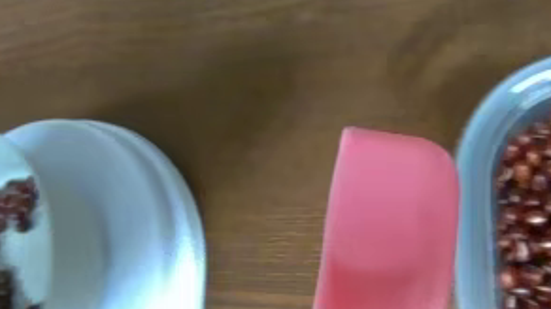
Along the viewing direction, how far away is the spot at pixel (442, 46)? roughly 27.5 cm
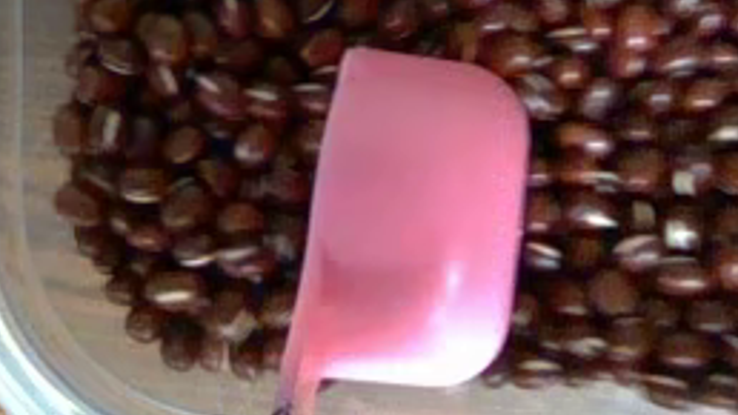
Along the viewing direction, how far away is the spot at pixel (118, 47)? roughly 13.0 cm
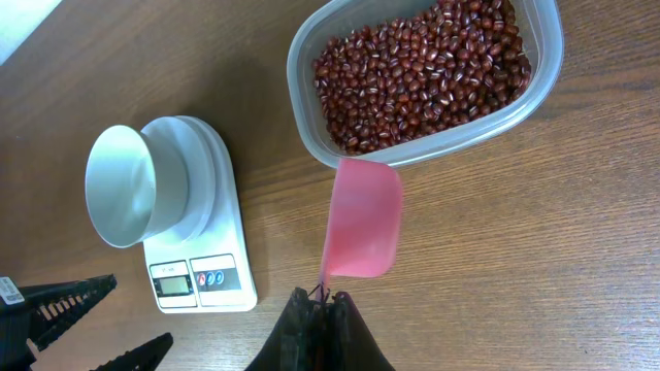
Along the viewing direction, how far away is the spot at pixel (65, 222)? roughly 54.9 cm
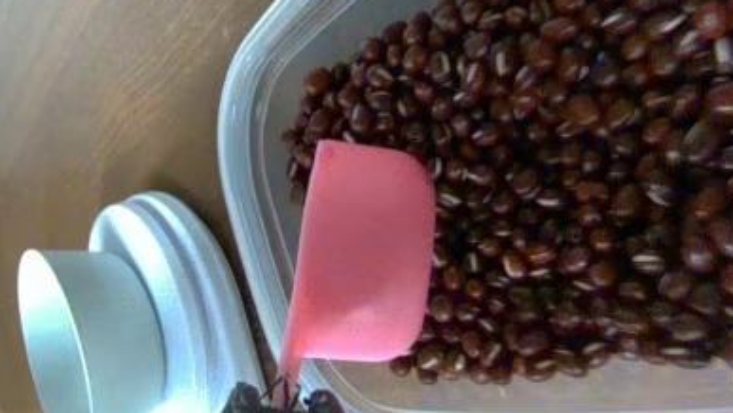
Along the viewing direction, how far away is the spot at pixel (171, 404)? roughly 32.8 cm
